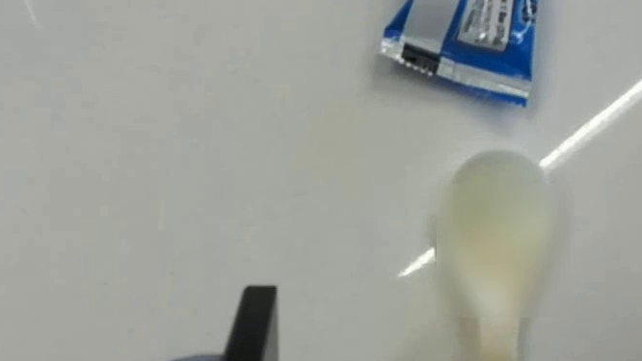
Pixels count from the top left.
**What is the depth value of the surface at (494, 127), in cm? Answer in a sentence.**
The surface at (494, 127) has a depth from the camera of 23.6 centimetres.

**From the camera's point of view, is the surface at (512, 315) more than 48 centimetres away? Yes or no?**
No

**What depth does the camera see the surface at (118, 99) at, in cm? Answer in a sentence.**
The surface at (118, 99) appears at a camera distance of 22.2 centimetres.

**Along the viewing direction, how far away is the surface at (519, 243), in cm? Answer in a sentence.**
The surface at (519, 243) sits 22.8 centimetres from the camera.

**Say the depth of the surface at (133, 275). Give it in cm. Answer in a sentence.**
Seen from the camera, the surface at (133, 275) lies at a depth of 21.0 centimetres.

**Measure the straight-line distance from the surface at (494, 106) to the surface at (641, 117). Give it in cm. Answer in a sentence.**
The Euclidean distance from the surface at (494, 106) to the surface at (641, 117) measures 5.3 centimetres.

